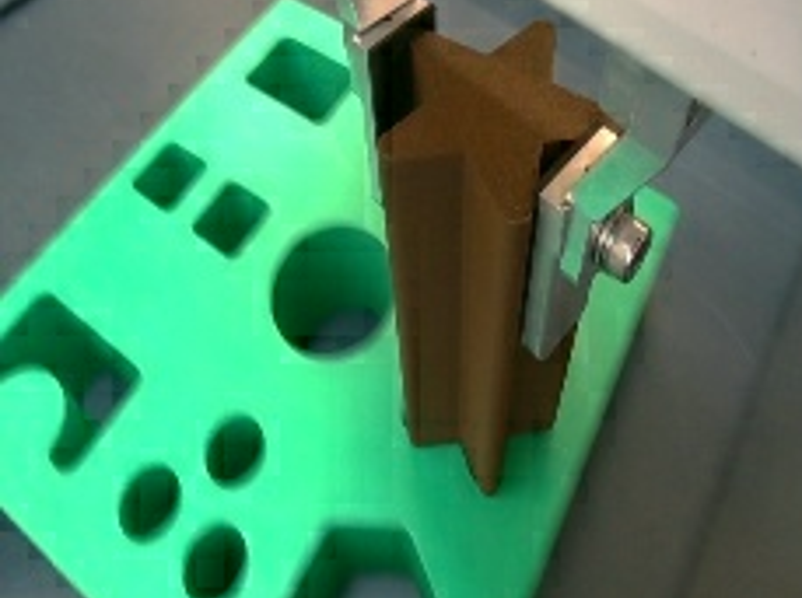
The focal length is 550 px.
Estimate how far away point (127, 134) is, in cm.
34.2
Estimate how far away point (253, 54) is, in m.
0.290
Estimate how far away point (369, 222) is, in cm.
24.4
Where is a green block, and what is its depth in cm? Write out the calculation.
Location: (194, 435)
Endpoints: (36, 266), (552, 543)
Apparent size = √((552 − 36)² + (543 − 266)²) = 586 px
Actual size ≈ 23.0 cm
Distance = focal length × actual size / apparent size = 550 × 23.0 / 586 = 21.6 cm
